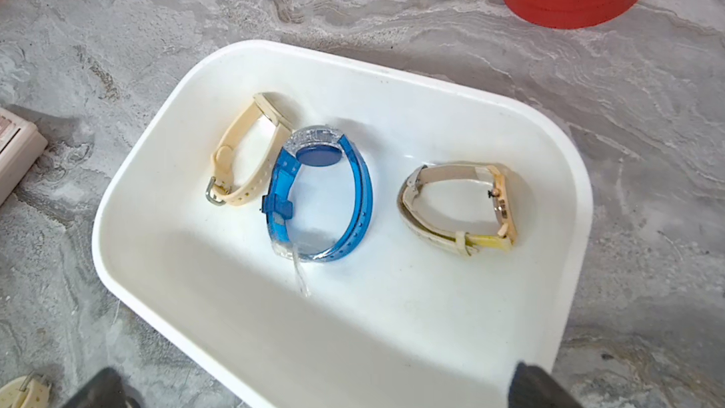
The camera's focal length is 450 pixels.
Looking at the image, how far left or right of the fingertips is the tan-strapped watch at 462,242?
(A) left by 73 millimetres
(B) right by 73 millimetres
B

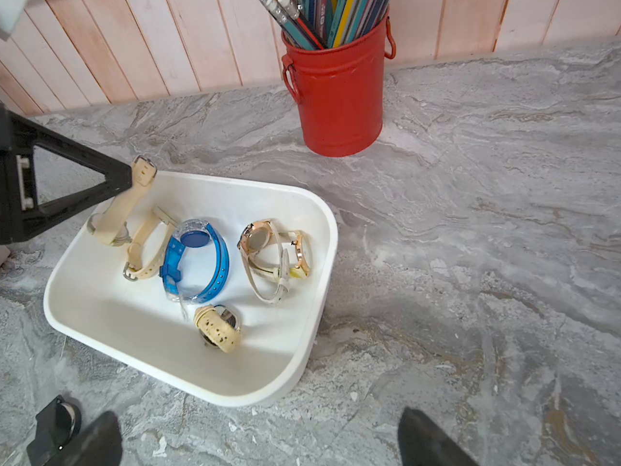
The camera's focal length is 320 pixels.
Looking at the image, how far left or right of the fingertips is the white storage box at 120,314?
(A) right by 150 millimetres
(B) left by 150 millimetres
B

